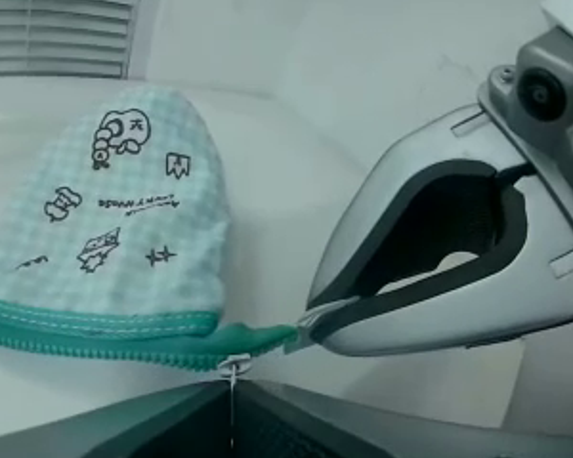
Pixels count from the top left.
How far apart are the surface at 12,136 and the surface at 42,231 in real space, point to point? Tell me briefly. approx 16.3 cm
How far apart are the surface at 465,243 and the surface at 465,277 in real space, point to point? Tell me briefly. approx 5.4 cm
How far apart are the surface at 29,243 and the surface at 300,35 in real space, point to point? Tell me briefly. approx 57.3 cm
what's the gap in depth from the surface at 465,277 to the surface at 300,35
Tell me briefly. Roughly 41.9 cm farther from the camera.
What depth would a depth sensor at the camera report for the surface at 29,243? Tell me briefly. Close to 12.5 cm.
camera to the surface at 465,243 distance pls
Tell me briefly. It's roughly 13.4 cm from the lens.
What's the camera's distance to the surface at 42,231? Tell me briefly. Maybe 13.0 cm.
